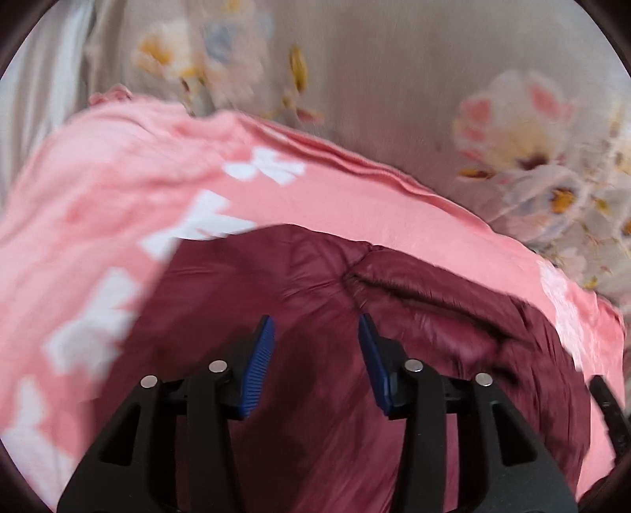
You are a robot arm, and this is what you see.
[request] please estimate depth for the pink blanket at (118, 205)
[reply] About 8.0 inches.
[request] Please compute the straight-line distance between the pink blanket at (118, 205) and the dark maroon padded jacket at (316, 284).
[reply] They're about 9.4 inches apart.
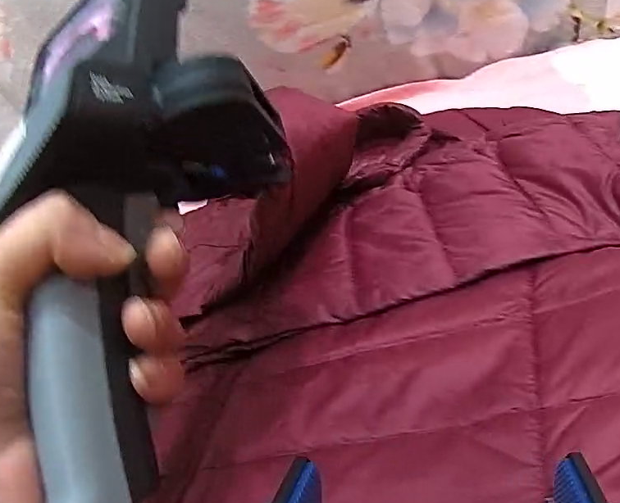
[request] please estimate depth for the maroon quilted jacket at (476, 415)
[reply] About 6.2 inches.
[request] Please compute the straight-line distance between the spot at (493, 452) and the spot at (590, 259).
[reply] They're about 4.3 inches apart.
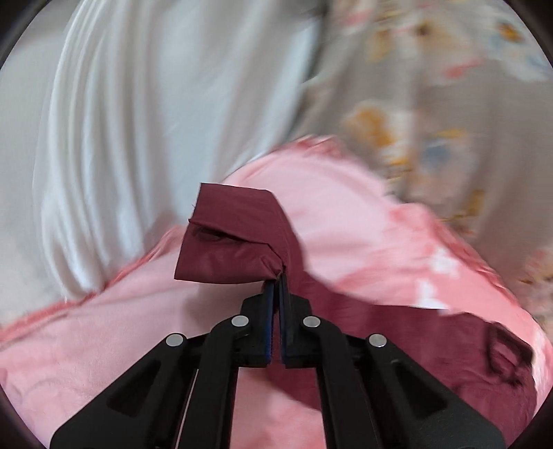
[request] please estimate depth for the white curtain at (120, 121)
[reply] About 6.3 inches.
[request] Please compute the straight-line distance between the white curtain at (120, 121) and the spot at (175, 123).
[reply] They're about 2.9 inches apart.
